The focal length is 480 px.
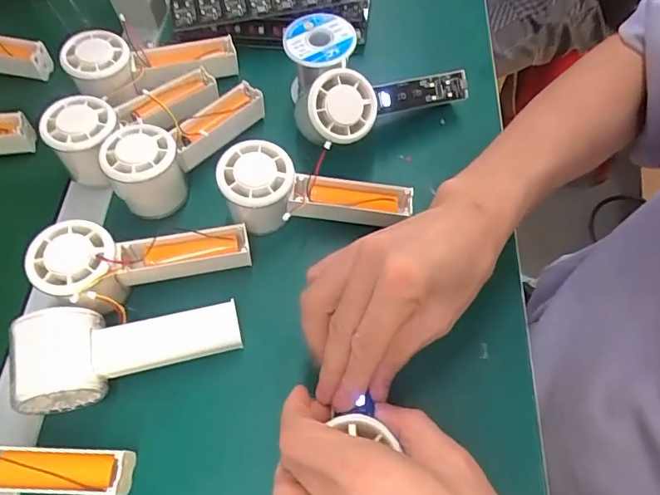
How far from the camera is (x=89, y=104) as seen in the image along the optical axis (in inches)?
15.51

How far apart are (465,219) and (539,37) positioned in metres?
0.673

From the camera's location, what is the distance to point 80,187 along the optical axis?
1.386 ft

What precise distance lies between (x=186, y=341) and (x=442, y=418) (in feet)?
0.608

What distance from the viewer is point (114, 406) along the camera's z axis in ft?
1.140

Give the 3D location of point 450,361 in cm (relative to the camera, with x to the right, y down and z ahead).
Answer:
(8.7, 8.3, 34.7)

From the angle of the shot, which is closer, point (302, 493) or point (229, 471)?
point (302, 493)

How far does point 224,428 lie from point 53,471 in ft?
0.360

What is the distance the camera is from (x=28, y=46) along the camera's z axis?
0.471m

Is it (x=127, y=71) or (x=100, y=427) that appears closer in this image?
(x=100, y=427)

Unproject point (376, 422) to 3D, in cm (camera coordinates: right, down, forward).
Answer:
(2.7, 10.2, 27.9)

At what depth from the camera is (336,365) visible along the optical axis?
0.287m

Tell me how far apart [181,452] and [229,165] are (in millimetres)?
213

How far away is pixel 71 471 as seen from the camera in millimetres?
297

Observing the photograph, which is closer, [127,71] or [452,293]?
[452,293]

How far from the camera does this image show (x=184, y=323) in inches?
13.27

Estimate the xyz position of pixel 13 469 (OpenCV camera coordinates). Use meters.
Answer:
(-0.196, 0.138, 0.296)

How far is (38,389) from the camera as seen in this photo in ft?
0.994

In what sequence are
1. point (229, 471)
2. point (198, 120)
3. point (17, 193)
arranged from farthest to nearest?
point (17, 193), point (198, 120), point (229, 471)

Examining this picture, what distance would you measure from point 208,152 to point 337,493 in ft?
0.987

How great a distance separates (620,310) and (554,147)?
125 millimetres

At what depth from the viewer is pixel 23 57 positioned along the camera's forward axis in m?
0.470

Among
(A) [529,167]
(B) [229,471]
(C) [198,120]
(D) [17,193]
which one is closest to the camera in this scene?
(A) [529,167]
